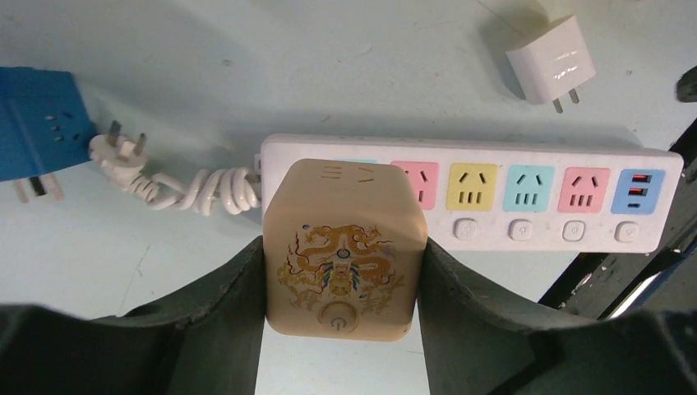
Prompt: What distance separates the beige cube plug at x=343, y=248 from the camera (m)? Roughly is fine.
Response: 0.12 metres

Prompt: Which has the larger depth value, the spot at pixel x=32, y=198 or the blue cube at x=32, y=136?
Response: the spot at pixel x=32, y=198

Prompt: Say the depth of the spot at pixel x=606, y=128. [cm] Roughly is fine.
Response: 27 centimetres

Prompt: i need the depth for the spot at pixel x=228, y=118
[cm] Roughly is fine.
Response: 25 centimetres

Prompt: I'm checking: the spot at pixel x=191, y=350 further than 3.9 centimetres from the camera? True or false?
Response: true

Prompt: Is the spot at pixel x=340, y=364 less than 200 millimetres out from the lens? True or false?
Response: false

